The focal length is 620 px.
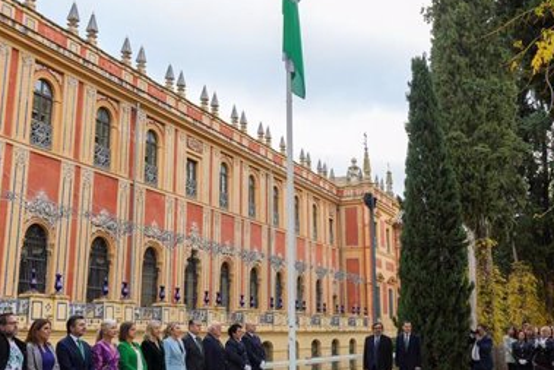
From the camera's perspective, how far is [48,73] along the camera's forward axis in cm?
1913

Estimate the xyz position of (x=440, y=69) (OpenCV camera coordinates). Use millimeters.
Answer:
(4644, -3278, 17618)

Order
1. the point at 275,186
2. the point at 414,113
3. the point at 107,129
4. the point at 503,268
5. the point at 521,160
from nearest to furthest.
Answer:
the point at 414,113
the point at 521,160
the point at 107,129
the point at 503,268
the point at 275,186

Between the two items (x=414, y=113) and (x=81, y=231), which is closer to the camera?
(x=414, y=113)

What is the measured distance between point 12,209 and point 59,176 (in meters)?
2.14

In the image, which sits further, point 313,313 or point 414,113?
point 313,313

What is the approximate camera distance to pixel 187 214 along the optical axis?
81.1ft

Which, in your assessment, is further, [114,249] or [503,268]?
[503,268]

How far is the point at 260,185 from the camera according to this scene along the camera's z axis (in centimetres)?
3079

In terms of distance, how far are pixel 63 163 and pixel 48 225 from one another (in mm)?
2044

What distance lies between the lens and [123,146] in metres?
21.6

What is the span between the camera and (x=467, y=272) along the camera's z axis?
14.5 meters

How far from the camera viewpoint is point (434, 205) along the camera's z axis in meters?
14.5

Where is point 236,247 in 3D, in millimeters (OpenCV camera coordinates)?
(-1826, 2799, 27830)

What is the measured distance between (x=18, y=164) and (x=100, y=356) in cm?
1136

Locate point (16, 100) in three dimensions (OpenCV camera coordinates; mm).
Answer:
(-7407, -2416, 17708)

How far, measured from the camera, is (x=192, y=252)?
81.5 feet

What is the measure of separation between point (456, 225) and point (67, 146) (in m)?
11.9

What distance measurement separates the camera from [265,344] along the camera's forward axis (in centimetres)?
2691

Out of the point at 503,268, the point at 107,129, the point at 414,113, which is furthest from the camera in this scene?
the point at 503,268

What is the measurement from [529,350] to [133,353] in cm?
977

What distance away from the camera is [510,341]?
49.5 ft

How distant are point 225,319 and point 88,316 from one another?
8.83 meters
